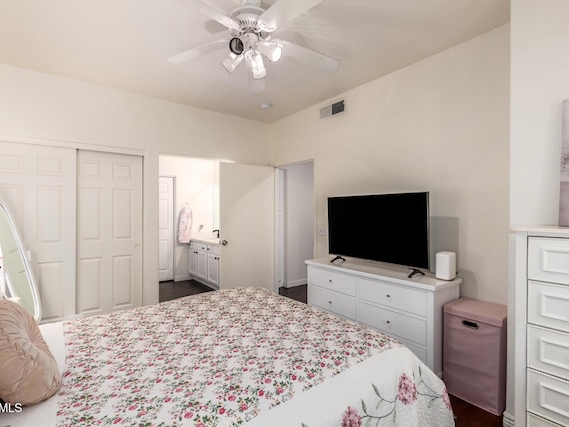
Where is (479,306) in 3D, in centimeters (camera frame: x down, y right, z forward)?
(68, 143, 231)

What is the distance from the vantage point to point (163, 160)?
5409 millimetres

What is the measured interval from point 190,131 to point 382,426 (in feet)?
11.9

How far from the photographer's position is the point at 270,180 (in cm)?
456

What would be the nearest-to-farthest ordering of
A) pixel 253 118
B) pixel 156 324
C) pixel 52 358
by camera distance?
pixel 52 358, pixel 156 324, pixel 253 118

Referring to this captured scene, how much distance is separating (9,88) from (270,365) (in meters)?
3.44

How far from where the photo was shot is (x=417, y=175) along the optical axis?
2.87m

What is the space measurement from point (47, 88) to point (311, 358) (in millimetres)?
3485

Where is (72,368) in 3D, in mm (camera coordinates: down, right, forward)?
(662, -907, 1261)

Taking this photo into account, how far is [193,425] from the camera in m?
0.95

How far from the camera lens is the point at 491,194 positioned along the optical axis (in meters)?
2.40

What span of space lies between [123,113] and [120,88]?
0.26m

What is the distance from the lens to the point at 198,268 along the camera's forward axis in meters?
5.35

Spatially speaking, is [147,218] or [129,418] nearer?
[129,418]

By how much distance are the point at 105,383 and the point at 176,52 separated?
2.46 meters

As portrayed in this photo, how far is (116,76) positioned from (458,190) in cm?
336

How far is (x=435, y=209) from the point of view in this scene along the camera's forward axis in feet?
8.97

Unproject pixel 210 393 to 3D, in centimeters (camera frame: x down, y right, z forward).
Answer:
(66, -27, 110)

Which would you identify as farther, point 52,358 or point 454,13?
point 454,13

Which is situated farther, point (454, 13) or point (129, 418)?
point (454, 13)

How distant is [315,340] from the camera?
1547 mm

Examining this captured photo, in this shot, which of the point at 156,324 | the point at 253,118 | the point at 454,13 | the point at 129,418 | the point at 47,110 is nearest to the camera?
the point at 129,418

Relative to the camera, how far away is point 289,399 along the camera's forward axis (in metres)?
1.12
